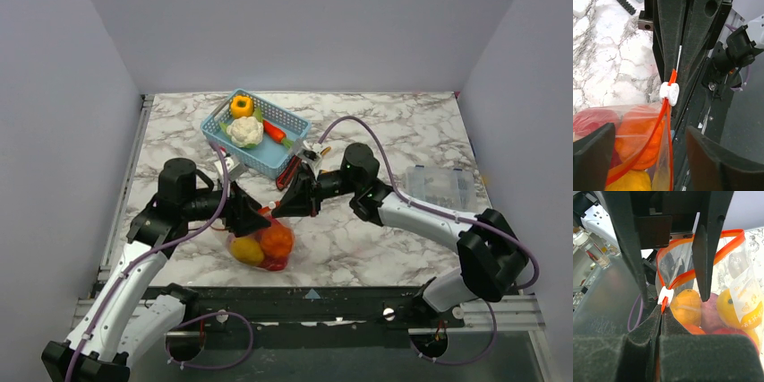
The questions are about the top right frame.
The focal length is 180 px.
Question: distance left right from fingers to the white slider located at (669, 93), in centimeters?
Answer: I'd say 1.6 cm right.

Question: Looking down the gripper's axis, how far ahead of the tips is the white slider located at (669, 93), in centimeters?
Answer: I'd say 0.8 cm.

